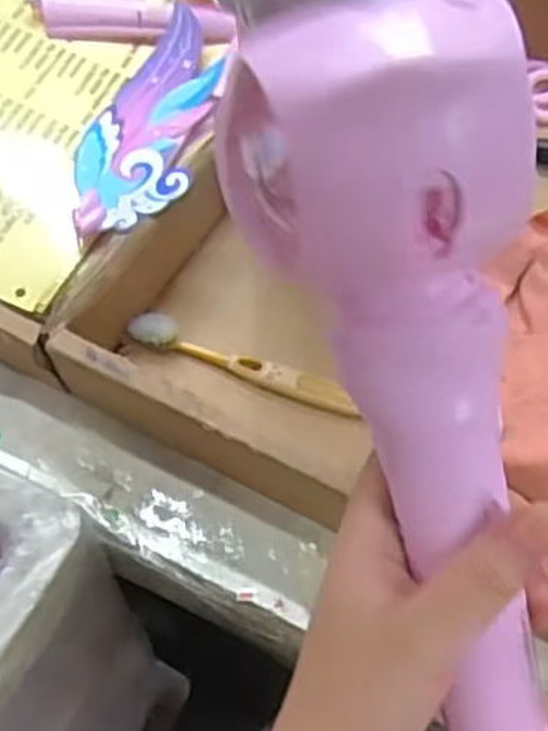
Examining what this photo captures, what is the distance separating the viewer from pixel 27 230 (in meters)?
0.50

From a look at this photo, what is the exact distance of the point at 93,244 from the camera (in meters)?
0.49

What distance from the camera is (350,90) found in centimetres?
19.8

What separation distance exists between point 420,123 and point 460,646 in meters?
0.15

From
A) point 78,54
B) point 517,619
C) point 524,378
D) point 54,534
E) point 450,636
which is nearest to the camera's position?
point 450,636

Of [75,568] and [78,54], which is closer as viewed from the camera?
[75,568]

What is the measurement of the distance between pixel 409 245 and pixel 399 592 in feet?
0.36

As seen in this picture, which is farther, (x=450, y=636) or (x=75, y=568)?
(x=75, y=568)

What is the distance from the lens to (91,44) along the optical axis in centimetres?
56.8

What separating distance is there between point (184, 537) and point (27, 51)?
1.007ft

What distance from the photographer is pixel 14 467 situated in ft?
1.51

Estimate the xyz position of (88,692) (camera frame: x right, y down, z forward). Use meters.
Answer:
(-0.116, 0.205, 0.532)

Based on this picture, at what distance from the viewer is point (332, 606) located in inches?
10.65

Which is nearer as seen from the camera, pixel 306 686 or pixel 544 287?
pixel 306 686

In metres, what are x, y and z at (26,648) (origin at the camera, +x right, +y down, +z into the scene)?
(-0.118, 0.135, 0.411)

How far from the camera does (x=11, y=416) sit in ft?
1.58

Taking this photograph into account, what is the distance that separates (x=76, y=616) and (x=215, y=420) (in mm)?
147

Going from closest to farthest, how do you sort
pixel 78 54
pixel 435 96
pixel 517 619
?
pixel 435 96 → pixel 517 619 → pixel 78 54

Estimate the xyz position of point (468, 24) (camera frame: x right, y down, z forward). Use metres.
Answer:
(0.045, -0.077, 0.207)

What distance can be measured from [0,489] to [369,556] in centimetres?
22.0

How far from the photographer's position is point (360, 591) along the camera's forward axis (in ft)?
0.87

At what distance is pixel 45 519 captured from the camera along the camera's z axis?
41.6cm

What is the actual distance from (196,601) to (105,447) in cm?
10.1
